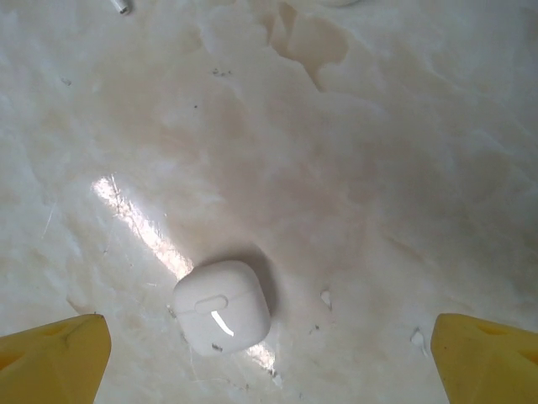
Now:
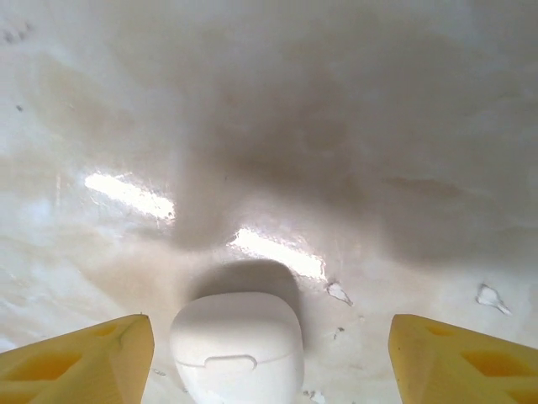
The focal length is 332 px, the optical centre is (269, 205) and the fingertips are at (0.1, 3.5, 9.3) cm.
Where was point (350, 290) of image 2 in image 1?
[334, 299]
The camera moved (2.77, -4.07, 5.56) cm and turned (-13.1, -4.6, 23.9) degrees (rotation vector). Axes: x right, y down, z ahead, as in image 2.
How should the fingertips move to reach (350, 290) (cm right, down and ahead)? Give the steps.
In image 1: (334, 299)
Lens distortion: small
Corrected for the turn = (334, 299) rotated by (13.1, 4.6, -23.9) degrees = (376, 185)
Disparity in y = 185 - 290 = -105 px
Pixels from centre = 185 - 205 = -20 px
Depth = (focal length × move down - pixels from centre × move ahead) / disparity = (332 × (-4.07) - (-20) × 5.56) / (-105) = (-1351.24 - (-111.2)) / (-105) = -1240.04 / (-105) = 11.8 cm
Right of the camera = (x - centre x) × depth / focal length = (350 - 269) × 11.8 / 332 = 2.9 cm
Down from the camera = (y - centre y) × depth / focal length = (290 - 205) × 11.8 / 332 = 3.0 cm
Offset = (right, down, depth) - fingertips = (2.9, 3.0, 11.8) - (0.1, 3.5, 9.3) = (2.8, -0.5, 2.5) cm
If I closed now, would that point be between the fingertips? no
